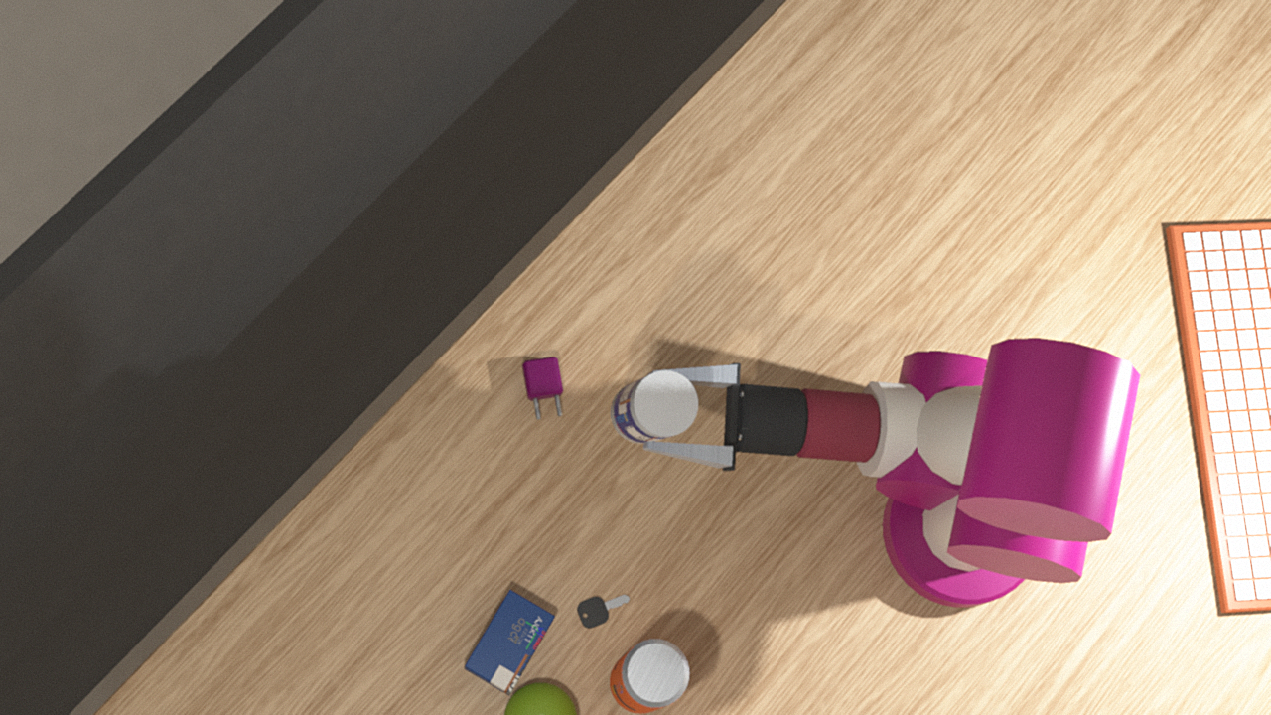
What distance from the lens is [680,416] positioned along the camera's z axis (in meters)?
1.30

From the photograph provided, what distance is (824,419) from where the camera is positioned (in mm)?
1366

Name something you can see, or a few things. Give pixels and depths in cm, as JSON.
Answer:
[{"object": "charger", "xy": [543, 381], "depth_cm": 148.9}, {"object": "box", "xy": [509, 643], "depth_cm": 141.4}]

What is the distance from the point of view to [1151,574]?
4.979 feet

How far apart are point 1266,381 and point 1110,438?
1.673 feet

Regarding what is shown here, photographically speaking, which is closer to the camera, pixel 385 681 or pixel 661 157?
pixel 385 681

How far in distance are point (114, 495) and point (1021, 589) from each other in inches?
34.01

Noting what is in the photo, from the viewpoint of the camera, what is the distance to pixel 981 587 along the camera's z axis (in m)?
1.47

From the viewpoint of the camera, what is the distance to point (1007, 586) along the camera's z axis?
1.47 metres

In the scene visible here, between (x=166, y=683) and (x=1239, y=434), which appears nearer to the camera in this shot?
(x=166, y=683)

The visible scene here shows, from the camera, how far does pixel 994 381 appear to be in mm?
1148

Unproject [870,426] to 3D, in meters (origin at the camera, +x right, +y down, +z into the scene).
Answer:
(0.190, 0.056, 1.374)

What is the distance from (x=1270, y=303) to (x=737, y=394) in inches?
21.67

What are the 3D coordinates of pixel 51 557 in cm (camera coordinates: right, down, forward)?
(-56.1, 19.2, 163.4)

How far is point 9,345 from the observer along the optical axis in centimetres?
119.2

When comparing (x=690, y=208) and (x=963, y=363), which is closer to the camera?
(x=963, y=363)

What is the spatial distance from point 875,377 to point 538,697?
420mm

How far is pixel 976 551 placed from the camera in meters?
1.29
